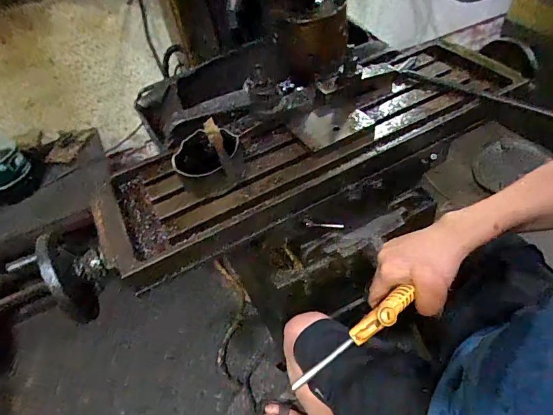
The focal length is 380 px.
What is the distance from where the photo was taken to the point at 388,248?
43.3 centimetres

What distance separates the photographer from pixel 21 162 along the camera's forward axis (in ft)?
4.308

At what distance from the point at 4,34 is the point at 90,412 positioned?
4.329 ft

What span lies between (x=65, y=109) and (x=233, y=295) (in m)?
1.058

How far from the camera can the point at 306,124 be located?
68.8 centimetres

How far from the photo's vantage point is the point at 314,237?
70.3 centimetres

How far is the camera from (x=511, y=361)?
0.337 metres

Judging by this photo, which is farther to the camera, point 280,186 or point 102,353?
point 102,353

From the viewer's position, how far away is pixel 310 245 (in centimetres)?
71.8

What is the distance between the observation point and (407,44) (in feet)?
7.710

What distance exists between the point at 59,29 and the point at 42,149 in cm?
44.1

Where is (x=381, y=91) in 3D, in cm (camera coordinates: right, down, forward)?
(21.0, -23.2, 76.0)

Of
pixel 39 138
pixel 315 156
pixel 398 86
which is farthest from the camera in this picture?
pixel 39 138

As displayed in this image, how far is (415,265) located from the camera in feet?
1.343

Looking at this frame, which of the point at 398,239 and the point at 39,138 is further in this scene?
the point at 39,138

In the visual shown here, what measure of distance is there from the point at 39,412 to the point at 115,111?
1211mm

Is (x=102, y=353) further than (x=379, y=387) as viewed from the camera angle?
Yes

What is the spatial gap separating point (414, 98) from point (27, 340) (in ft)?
4.988

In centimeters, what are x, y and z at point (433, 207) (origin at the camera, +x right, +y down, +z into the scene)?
(35.6, 0.1, 85.5)

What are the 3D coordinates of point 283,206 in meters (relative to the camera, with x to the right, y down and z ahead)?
(0.012, -0.002, 0.629)

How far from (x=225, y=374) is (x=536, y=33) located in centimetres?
190.1

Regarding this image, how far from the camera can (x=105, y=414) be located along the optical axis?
1278 mm

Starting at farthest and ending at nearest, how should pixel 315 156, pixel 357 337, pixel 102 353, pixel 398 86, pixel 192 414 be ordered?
pixel 102 353
pixel 192 414
pixel 398 86
pixel 315 156
pixel 357 337
